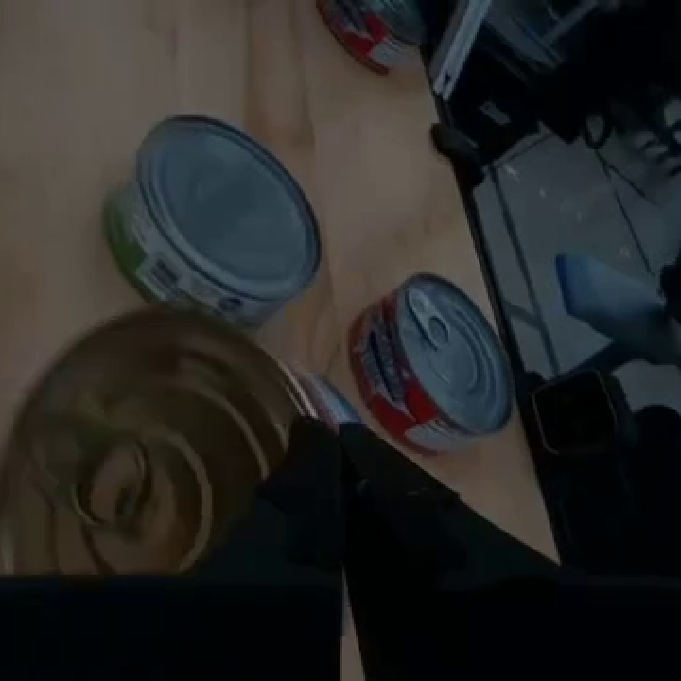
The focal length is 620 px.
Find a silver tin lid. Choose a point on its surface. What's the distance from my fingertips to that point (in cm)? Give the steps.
Where the fingertips would meet: pixel (346, 453), depth ~ 11.0 cm
Silver tin lid: pixel (229, 207), depth ~ 23.9 cm
Forward = object depth - fingertip depth = 23.9 - 11.0 = 12.9 cm
Right of the fingertips ~ -3.3 cm
Down from the fingertips ~ -7.3 cm
Total distance = sqrt(forward**2 + right**2 + down**2) = sqrt(12.9**2 + (-3.3)**2 + (-7.3)**2) = 15.2 cm
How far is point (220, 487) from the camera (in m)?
0.125
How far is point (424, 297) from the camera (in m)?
0.302
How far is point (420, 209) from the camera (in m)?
0.414
